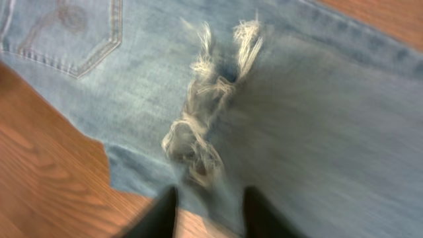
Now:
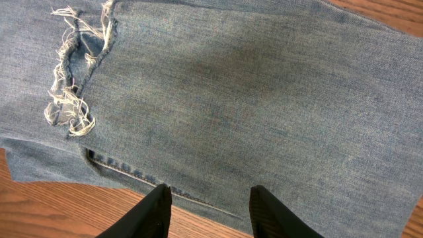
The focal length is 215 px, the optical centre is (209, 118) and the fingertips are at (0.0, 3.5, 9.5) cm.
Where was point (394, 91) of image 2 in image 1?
out of view
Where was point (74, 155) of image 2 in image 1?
[170, 175]
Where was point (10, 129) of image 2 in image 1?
[127, 142]
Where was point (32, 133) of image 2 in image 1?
[146, 150]
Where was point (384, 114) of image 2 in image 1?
out of view
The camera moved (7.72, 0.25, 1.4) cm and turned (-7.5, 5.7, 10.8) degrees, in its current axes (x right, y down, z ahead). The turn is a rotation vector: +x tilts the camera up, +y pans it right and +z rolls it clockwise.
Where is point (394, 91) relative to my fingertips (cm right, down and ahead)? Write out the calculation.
In image 1: out of view, so can't triangulate
Depth ≈ 16.3 cm
Right of the camera ≈ 14.2 cm
Down from the camera ≈ -2.0 cm
Offset = (right, down, depth) - fingertips = (14.2, -2.0, 16.3) - (0.0, 3.5, 9.5) = (14.2, -5.5, 6.8) cm
Between the fingers? no
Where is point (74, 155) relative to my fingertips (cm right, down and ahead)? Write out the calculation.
In image 1: (170, 175)
Lens distortion: small
Corrected for the turn = (170, 175) rotated by (7.5, -5.7, -10.8) degrees = (158, 155)
Parallax in x = 158 - 74 = 84 px
Pixels from centre = 158 - 209 = -51 px
Depth = (focal length · move right - pixels from centre · move ahead) / parallax = (215 · 7.72 - (-51) · 1.4) / 84 = (1659.8 - (-71.4)) / 84 = 1731.2 / 84 = 20.6 cm
Right of the camera ≈ -13.1 cm
Down from the camera ≈ 3.6 cm
Offset = (right, down, depth) - fingertips = (-13.1, 3.6, 20.6) - (0.0, 3.5, 9.5) = (-13.1, 0.1, 11.1) cm
Between the fingers? no
